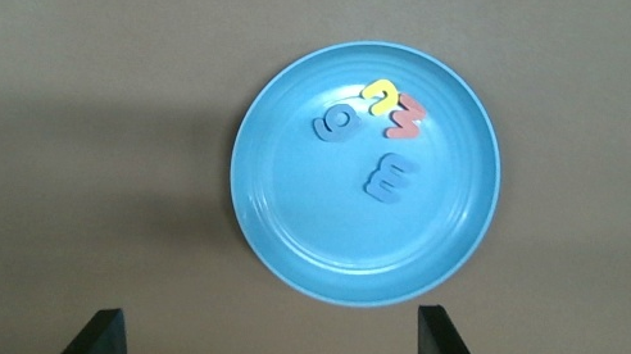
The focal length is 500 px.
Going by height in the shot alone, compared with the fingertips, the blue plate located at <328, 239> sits higher.
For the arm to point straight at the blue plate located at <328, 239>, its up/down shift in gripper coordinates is 4.8 centimeters down.
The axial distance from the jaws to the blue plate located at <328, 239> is 21.6 centimeters.
